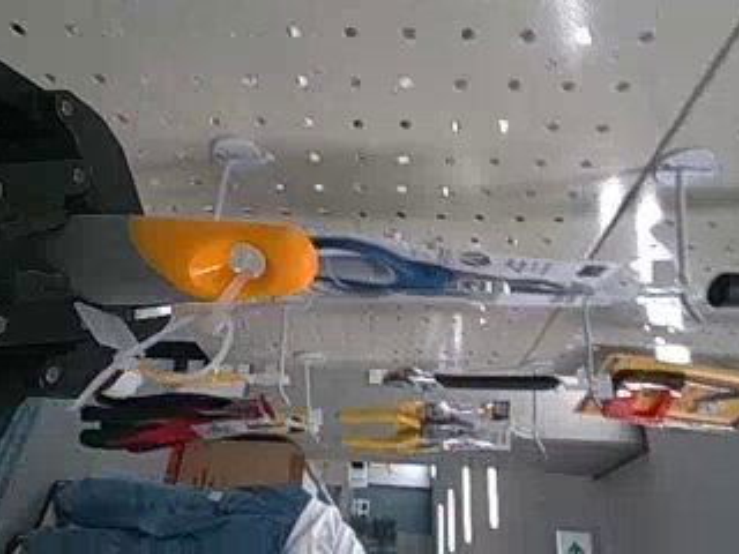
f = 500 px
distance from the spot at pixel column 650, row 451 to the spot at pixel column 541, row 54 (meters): 2.886
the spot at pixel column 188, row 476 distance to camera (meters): 2.771
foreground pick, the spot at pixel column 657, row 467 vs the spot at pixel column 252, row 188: spot at pixel column 252, row 188
